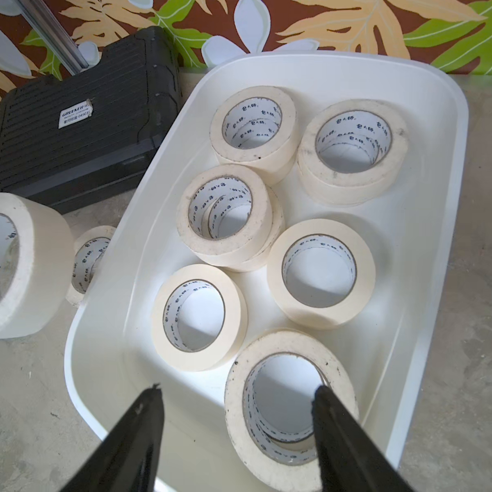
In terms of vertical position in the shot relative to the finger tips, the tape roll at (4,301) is further up.
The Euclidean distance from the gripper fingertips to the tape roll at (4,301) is 22 centimetres.
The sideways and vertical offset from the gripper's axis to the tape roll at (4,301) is 18 centimetres to the left and 4 centimetres down.
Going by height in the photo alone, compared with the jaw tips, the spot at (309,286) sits higher.
